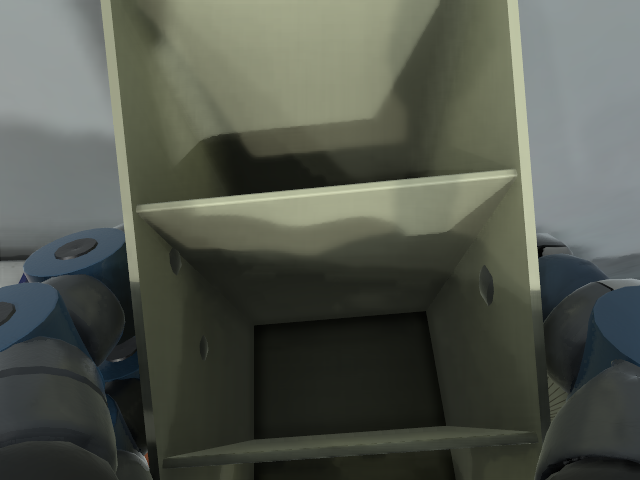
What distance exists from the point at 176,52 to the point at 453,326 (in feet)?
0.39

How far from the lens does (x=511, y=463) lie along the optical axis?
0.10 metres

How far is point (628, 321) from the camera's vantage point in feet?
0.23

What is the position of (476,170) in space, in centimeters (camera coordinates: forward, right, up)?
(10.5, 4.0, 1.8)

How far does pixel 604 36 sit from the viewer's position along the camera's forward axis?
152mm

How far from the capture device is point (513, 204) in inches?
3.34

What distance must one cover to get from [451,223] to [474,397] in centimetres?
5.9

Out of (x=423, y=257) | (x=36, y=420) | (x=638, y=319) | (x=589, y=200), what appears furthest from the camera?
(x=589, y=200)

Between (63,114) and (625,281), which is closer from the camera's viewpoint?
(625,281)

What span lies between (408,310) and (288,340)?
56 millimetres

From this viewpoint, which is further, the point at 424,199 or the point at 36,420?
the point at 424,199

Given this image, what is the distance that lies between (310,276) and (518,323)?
0.205 feet

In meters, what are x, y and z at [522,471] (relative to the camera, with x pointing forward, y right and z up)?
(0.093, 0.046, -0.053)

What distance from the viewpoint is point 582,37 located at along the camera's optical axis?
151 millimetres

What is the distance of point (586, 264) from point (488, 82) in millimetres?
46

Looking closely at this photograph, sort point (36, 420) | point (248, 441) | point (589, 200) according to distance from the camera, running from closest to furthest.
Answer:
point (36, 420) < point (248, 441) < point (589, 200)

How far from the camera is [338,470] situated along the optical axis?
161mm

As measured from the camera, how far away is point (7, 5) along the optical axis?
0.382 ft

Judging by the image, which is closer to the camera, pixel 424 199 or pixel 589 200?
pixel 424 199

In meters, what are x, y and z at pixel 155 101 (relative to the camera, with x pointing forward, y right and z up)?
(0.100, -0.041, 0.034)

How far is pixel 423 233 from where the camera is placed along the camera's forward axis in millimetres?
105

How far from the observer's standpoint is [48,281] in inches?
3.13
